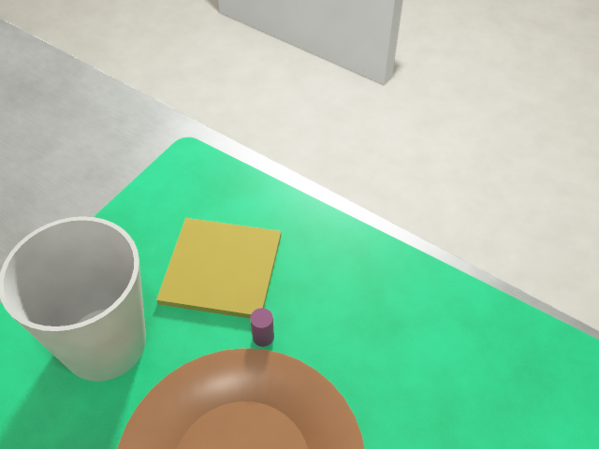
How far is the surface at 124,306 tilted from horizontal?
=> 83 deg
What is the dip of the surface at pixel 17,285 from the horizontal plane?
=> 82 deg
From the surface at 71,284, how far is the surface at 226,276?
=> 111 mm
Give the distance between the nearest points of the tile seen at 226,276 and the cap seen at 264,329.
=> 6 mm
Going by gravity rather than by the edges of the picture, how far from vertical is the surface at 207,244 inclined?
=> 90 deg
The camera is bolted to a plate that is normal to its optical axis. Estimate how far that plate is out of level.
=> 38 deg
